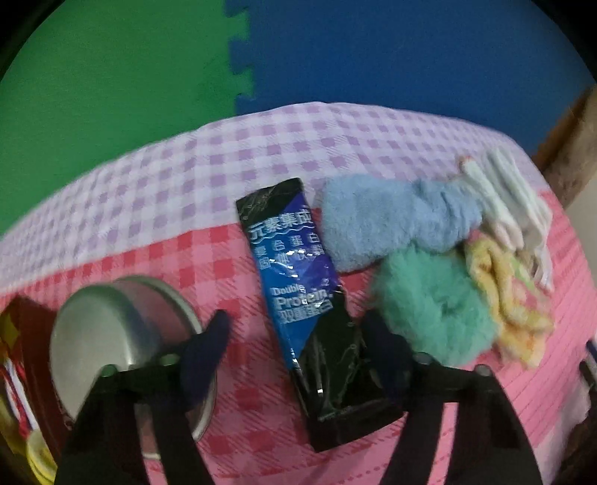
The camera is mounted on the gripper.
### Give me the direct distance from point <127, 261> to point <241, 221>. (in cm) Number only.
8.7

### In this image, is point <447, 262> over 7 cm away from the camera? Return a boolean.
True

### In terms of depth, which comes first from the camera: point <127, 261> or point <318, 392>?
point <318, 392>

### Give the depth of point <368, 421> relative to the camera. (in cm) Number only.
8.6

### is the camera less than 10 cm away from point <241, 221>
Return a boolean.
False

